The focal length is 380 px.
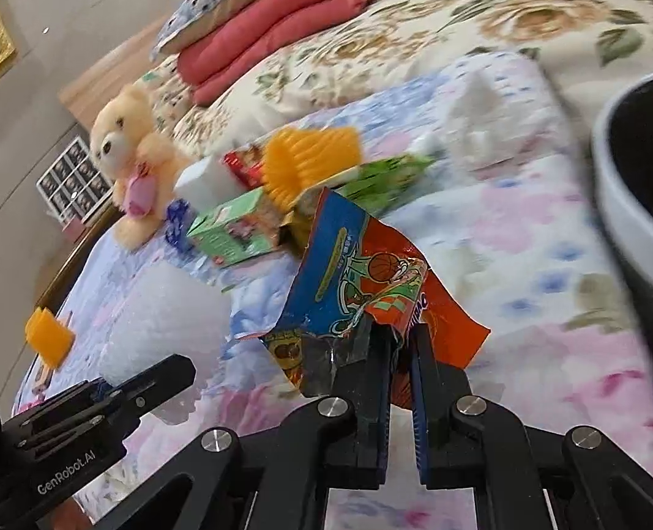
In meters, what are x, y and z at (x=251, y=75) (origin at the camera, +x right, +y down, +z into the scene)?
(-0.192, -0.438, 0.799)

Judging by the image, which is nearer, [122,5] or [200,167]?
[200,167]

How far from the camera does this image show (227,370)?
0.246m

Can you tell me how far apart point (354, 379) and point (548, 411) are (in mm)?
90

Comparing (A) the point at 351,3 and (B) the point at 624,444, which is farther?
(A) the point at 351,3

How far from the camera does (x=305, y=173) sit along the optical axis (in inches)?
10.16

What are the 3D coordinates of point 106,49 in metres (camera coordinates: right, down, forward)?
(-0.944, -0.823, 1.155)

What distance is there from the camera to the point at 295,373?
13.2cm

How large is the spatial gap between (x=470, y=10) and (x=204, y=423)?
605mm

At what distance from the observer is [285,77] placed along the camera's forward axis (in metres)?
0.676

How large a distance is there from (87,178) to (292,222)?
3.837ft

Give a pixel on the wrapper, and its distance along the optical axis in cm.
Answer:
[369, 287], 13.1 cm

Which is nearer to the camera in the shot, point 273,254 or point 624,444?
point 624,444

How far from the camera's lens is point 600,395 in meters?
0.112

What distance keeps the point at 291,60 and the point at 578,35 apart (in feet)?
1.960

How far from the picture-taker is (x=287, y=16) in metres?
0.813

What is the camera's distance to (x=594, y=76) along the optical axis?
29.5 cm

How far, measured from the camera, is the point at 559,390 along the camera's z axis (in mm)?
124
